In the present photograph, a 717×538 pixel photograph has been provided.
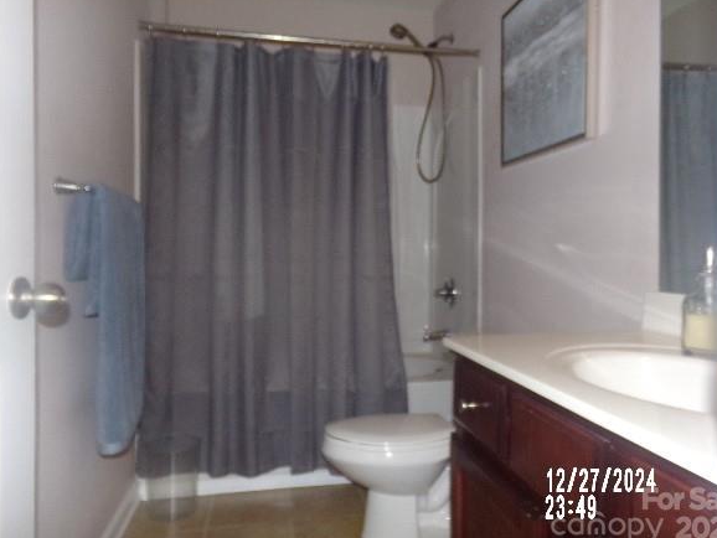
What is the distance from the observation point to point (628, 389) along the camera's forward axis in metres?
0.93

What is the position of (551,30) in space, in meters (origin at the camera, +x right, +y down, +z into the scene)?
(0.62, -0.76, 1.56)

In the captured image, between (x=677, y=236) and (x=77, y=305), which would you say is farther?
(x=77, y=305)

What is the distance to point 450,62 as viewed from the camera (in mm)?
2596

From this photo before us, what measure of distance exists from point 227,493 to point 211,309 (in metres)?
0.80

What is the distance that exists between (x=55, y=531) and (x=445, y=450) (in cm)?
112

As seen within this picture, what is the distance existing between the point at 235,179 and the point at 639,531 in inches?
72.4

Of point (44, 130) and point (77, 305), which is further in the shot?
point (77, 305)

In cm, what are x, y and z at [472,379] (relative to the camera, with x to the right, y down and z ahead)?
(23, 23, 102)

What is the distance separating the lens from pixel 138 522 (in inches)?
75.8

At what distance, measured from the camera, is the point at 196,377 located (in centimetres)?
204

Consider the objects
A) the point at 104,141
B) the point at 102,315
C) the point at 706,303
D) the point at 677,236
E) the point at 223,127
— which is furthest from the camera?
the point at 223,127

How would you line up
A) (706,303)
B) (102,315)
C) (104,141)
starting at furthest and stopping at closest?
(104,141)
(102,315)
(706,303)

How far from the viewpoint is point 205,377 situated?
205cm

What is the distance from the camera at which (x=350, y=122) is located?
2145mm

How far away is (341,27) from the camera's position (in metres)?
2.81

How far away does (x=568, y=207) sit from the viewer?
5.02ft

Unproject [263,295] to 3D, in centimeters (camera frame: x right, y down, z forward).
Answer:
(-39, 11, 207)

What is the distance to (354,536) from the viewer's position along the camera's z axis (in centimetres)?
182

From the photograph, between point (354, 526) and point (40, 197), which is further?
point (354, 526)

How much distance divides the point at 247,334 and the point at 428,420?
0.80 m

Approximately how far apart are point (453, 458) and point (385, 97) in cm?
160

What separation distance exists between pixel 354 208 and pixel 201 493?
137cm
